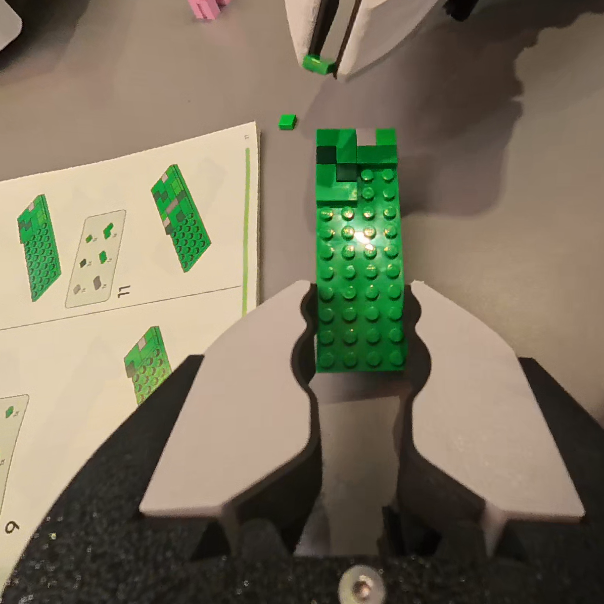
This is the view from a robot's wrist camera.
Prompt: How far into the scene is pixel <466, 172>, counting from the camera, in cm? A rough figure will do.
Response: 18 cm

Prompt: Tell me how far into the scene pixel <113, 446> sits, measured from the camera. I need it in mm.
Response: 77 mm

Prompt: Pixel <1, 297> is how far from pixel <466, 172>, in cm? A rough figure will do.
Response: 24 cm

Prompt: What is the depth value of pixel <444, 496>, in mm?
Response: 64 mm

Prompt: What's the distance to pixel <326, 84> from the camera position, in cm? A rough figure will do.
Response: 23 cm

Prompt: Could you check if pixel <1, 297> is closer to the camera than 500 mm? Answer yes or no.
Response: Yes

